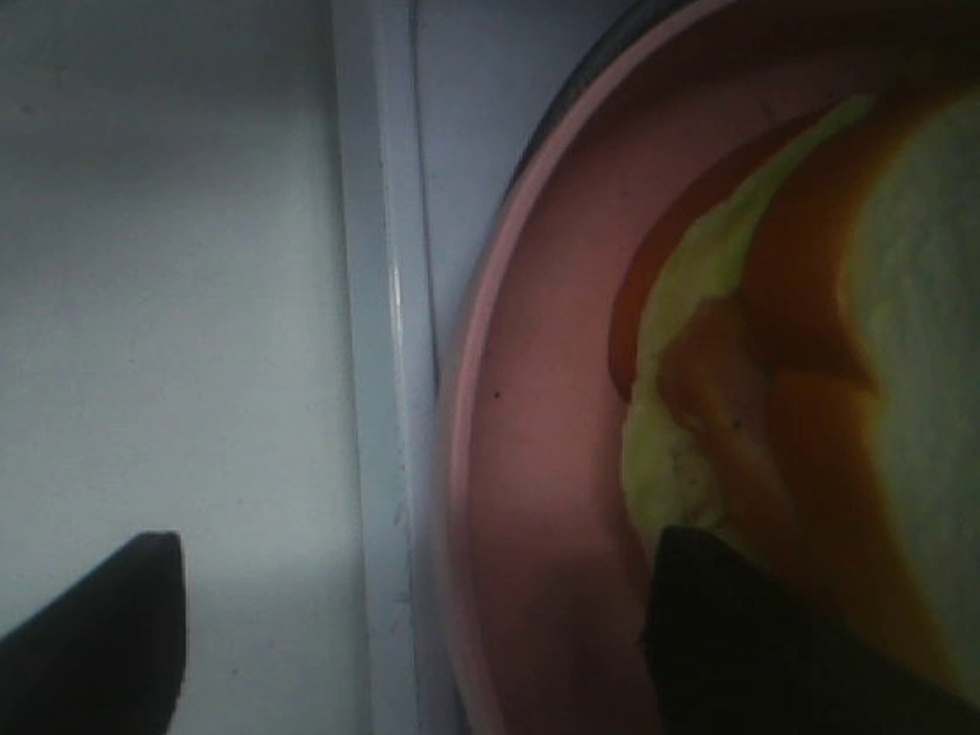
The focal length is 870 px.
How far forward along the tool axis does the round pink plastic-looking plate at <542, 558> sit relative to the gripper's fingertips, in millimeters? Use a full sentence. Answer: Measured along the approach axis, the fingertips are short of the round pink plastic-looking plate at <542, 558> by 44 millimeters.
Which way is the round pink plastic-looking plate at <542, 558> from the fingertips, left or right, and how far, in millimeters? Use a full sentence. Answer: The sideways correction needed to align the end effector with the round pink plastic-looking plate at <542, 558> is 25 millimeters to the right.
